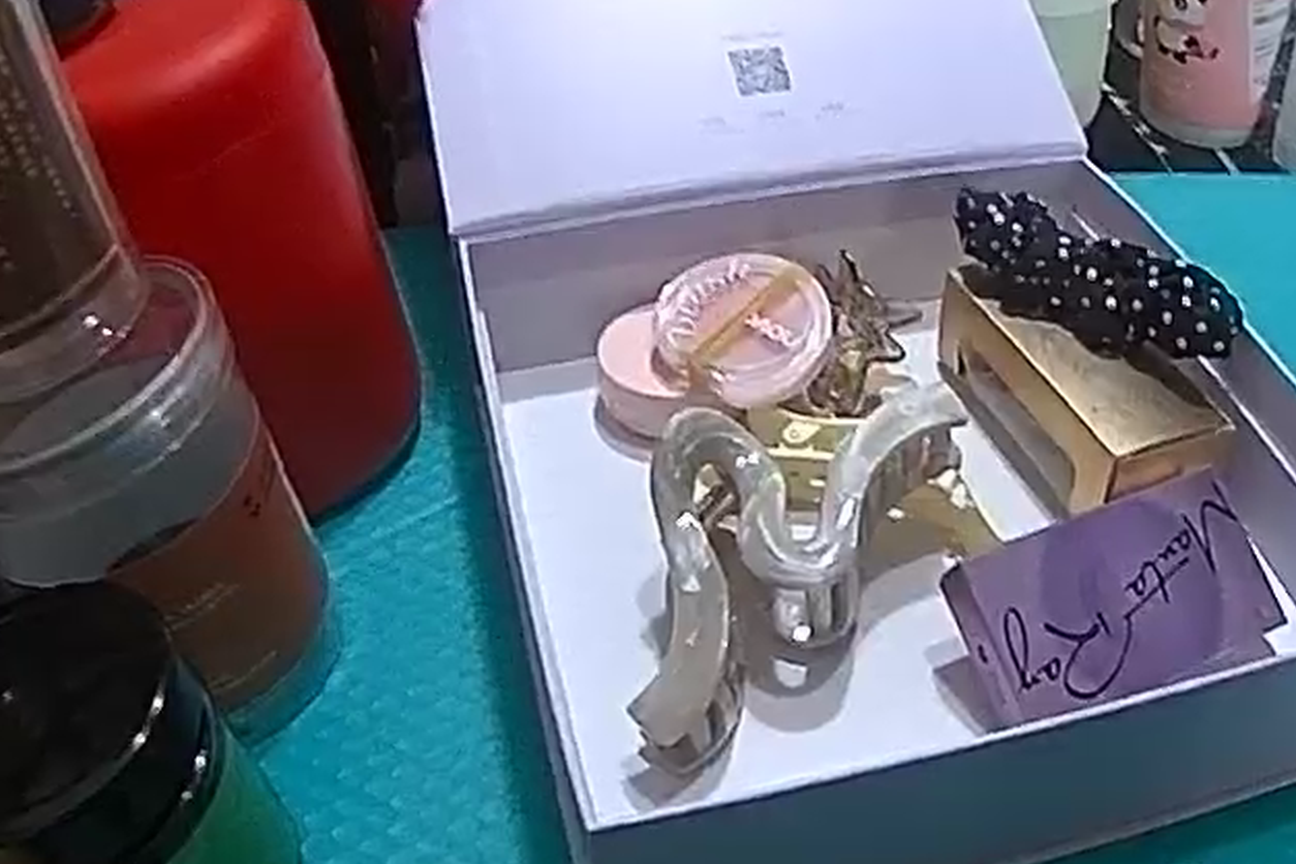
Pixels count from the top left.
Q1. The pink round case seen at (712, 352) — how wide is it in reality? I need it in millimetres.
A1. 57 millimetres.

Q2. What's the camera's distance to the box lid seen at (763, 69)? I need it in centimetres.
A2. 40.8 centimetres.

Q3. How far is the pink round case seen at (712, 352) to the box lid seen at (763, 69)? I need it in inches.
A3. 4.3 inches.

